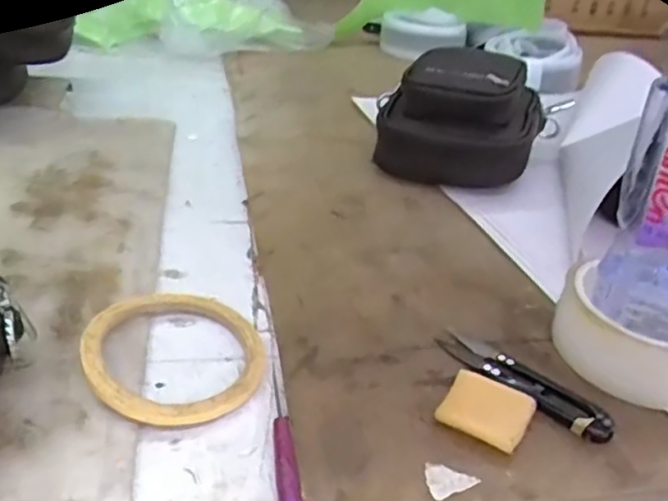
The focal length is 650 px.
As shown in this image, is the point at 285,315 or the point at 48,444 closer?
the point at 48,444

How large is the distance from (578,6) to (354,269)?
2.771 feet

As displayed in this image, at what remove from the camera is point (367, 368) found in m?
0.342

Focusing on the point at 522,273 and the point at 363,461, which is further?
the point at 522,273

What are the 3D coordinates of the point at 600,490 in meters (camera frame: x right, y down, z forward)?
(0.116, 0.105, 0.286)

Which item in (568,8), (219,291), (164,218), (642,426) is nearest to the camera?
(642,426)

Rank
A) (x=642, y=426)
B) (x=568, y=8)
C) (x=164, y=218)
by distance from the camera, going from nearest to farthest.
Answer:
1. (x=642, y=426)
2. (x=164, y=218)
3. (x=568, y=8)

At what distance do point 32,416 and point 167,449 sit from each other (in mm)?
63

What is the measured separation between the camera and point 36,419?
298mm

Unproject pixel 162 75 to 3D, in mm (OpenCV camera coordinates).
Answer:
(-199, -202, 759)

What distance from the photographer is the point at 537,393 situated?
1.064 feet

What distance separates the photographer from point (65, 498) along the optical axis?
0.873 feet

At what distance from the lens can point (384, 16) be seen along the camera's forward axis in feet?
2.950

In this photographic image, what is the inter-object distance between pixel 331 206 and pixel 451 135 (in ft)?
0.376

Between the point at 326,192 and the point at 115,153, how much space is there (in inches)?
7.62

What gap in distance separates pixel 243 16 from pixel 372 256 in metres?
0.490

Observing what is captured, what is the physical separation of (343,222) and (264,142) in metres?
0.164

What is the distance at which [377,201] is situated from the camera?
506mm

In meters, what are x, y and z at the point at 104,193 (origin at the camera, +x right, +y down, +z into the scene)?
(-0.174, -0.043, 0.498)

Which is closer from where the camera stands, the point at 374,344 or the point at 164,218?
the point at 374,344

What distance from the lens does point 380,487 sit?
285 millimetres

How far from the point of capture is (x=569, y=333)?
35.6cm

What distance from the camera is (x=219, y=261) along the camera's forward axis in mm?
450
